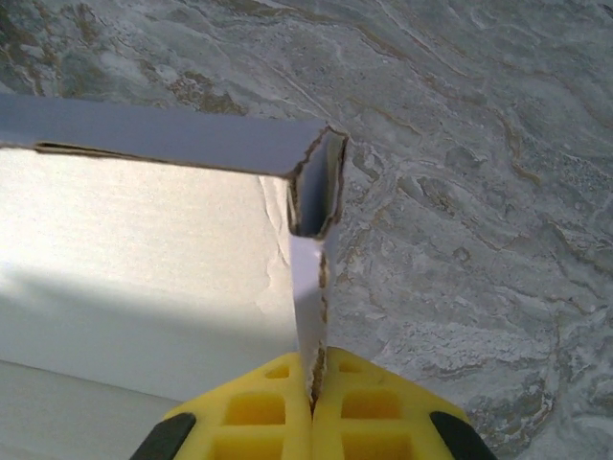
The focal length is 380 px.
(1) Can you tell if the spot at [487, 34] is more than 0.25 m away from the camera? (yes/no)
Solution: yes
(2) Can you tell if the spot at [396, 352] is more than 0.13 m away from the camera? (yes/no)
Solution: yes
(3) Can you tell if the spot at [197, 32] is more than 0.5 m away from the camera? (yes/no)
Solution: no
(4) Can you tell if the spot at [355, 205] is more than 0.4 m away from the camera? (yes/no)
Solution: no
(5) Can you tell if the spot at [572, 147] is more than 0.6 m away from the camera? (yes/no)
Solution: no
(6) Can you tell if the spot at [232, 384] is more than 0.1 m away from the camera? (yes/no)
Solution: no
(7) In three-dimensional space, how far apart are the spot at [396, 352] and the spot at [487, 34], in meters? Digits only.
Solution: 0.282
